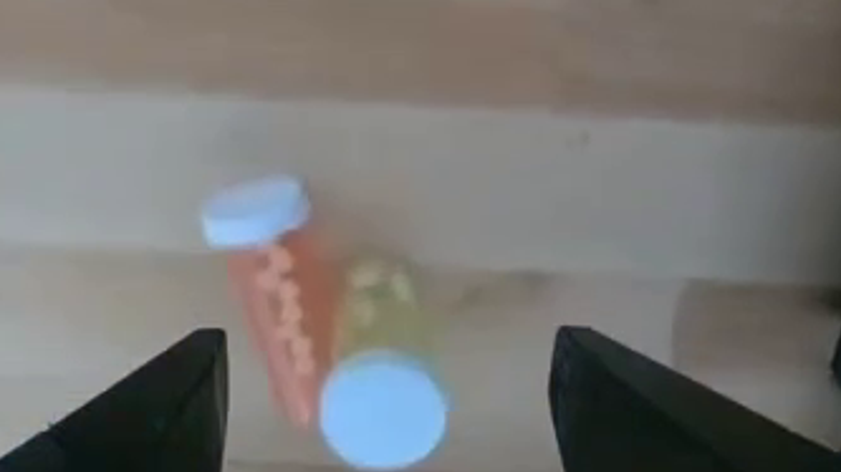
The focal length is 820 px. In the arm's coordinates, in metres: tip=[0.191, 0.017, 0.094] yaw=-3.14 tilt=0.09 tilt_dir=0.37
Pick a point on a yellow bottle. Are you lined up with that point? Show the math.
Yellow bottle: at (382, 367)
Going straight down, the gripper lands at: (392, 134)
Gap right in the image ≈ -0.001 m
Gap up in the image ≈ -0.031 m
Image right, in the arm's axes = (cos(yaw), sin(yaw)) = (cos(-3.14), sin(-3.14)) = (-1.000, -0.002)
Image up, in the arm's axes = (-sin(yaw), cos(yaw)) = (0.002, -1.000)
Move = gap right · image right + gap up · image up = -0.001 · (-1.000, -0.002) + (-0.031) · (0.002, -1.000) = (0.001, 0.031) m
Goal = tip + move = (0.191, 0.017) + (0.001, 0.031) = (0.192, 0.048) m
Distance to move = √(0.001² + 0.031²) = 0.031 m
Lined up (within 0.02 m)? 0.031 ≥ 0.02, so no
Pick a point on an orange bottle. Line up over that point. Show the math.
Orange bottle: at (276, 301)
Going straight down, the gripper lands at: (392, 134)
Gap right in the image ≈ -0.030 m
Gap up in the image ≈ -0.049 m
Image right, in the arm's axes = (cos(yaw), sin(yaw)) = (cos(-3.14), sin(-3.14)) = (-1.000, -0.002)
Image up, in the arm's axes = (-sin(yaw), cos(yaw)) = (0.002, -1.000)
Move = gap right · image right + gap up · image up = -0.030 · (-1.000, -0.002) + (-0.049) · (0.002, -1.000) = (0.030, 0.049) m
Goal = tip + move = (0.191, 0.017) + (0.030, 0.049) = (0.221, 0.066) m
Distance to move = √(0.030² + 0.049²) = 0.057 m
Lined up to begin with (within 0.02 m)? 0.057 ≥ 0.02, so no
